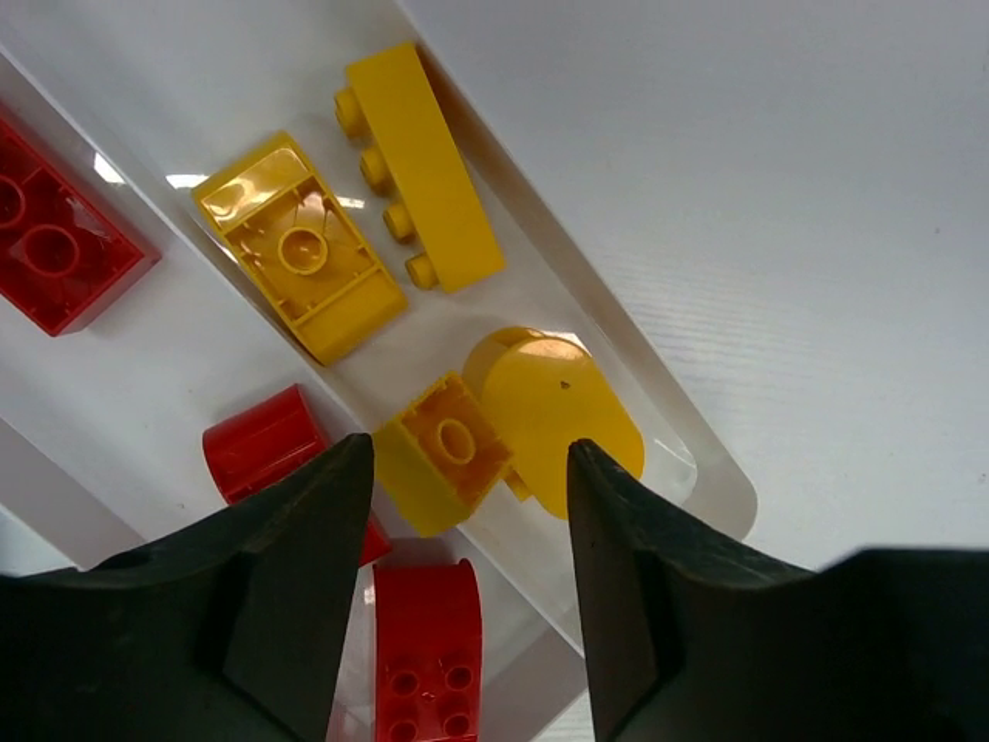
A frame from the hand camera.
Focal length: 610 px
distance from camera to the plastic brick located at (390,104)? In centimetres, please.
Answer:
15.4 cm.
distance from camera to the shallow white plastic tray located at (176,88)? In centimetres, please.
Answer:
16.7 cm.
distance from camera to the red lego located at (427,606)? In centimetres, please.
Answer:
17.8 cm.
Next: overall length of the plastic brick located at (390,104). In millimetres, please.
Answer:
62 mm.
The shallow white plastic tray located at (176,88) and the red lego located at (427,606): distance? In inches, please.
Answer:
6.5 in.
